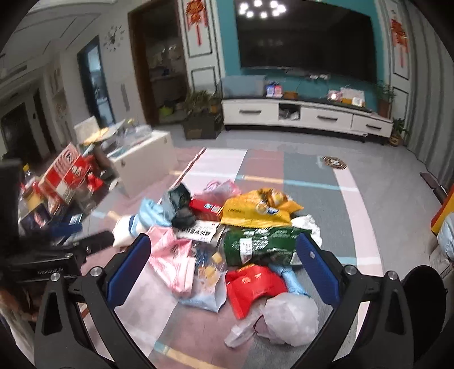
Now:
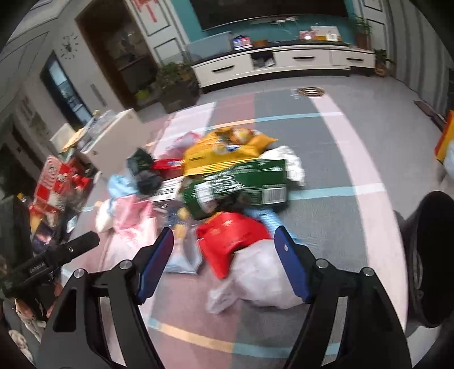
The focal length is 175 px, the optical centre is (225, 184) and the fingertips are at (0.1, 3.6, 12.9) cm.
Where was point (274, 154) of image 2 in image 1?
[301, 222]
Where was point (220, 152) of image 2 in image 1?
[261, 212]
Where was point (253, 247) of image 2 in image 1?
[281, 298]
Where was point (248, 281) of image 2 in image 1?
[273, 323]
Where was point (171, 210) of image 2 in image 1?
[199, 250]
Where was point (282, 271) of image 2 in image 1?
[302, 318]
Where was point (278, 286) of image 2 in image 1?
[297, 328]
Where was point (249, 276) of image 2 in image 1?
[275, 319]
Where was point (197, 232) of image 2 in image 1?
[225, 276]
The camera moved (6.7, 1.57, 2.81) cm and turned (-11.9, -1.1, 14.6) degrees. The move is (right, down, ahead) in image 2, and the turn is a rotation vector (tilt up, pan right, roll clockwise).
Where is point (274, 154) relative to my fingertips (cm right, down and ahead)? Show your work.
Match in image 1: (301, 222)
Lens distortion: too large to triangulate
Depth ≈ 24.3 cm
Right of the camera ≈ 7.1 cm
Down from the camera ≈ -4.3 cm
Offset = (right, down, depth) - fingertips = (7.1, -4.3, 24.3) - (0.1, 3.6, 12.9) = (7.0, -7.9, 11.4) cm
Would closing now pinch that exact spot? no
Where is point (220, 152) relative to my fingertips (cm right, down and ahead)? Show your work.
Match in image 1: (261, 212)
Lens distortion: small
Corrected for the turn = (261, 212) rotated by (11.9, 1.1, -14.6) degrees = (266, 165)
Disparity in x = 266 - 220 = 46 px
Pixels from centre = 266 - 225 = 41 px
Depth = (focal length * move right - pixels from centre * move ahead) / disparity = (175 * 6.7 - 41 * 2.81) / 46 = (1172.5 - 115.21) / 46 = 1057.29 / 46 = 23.0 cm
Right of the camera = (x - centre x) * depth / focal length = (220 - 225) * 23.0 / 175 = -0.7 cm
Down from the camera = (y - centre y) * depth / focal length = (152 - 184) * 23.0 / 175 = -4.2 cm
Offset = (right, down, depth) - fingertips = (-0.7, -4.2, 23.0) - (0.1, 3.6, 12.9) = (-0.8, -7.8, 10.1) cm
Would closing now pinch that exact spot? no
